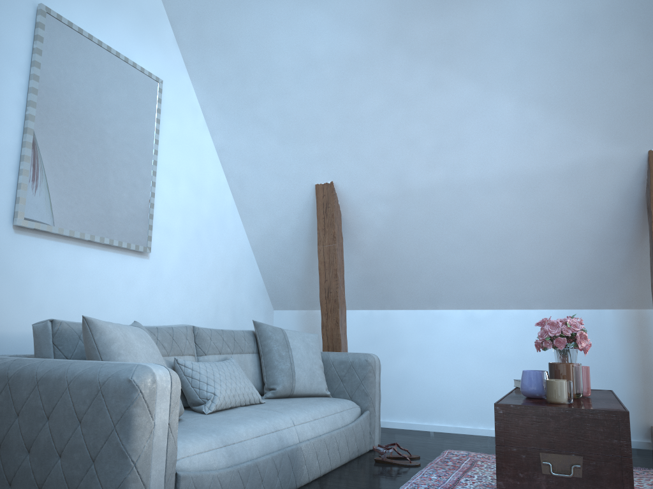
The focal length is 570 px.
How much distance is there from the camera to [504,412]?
6.51 feet

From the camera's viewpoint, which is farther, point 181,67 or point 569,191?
point 181,67

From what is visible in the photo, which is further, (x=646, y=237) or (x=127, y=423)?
(x=646, y=237)

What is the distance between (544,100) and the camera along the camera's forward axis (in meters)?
3.47

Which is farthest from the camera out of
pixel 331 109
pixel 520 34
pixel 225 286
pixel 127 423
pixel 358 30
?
pixel 225 286

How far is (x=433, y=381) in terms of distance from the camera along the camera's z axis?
450 centimetres

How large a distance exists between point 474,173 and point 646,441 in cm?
218

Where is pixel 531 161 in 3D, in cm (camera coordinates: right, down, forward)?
(134, -54, 369)

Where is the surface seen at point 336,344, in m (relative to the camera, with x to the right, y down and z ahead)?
(0.07, 0.75, 4.24)

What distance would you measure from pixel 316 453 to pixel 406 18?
8.46 ft

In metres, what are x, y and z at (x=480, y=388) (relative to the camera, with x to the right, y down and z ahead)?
(1.18, 1.11, 4.35)

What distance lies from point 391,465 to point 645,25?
9.25ft

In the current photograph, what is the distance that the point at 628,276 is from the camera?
390 cm

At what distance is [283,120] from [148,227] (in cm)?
125

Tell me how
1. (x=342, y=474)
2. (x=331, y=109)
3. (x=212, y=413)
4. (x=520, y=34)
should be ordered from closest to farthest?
(x=212, y=413) → (x=342, y=474) → (x=520, y=34) → (x=331, y=109)

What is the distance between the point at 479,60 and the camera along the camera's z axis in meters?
3.46

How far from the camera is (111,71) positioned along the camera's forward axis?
340 cm

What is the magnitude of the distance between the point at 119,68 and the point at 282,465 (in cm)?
251

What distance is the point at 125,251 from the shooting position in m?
3.49

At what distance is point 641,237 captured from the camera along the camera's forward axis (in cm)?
373

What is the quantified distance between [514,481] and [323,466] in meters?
1.23

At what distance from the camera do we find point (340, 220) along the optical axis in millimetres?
4343
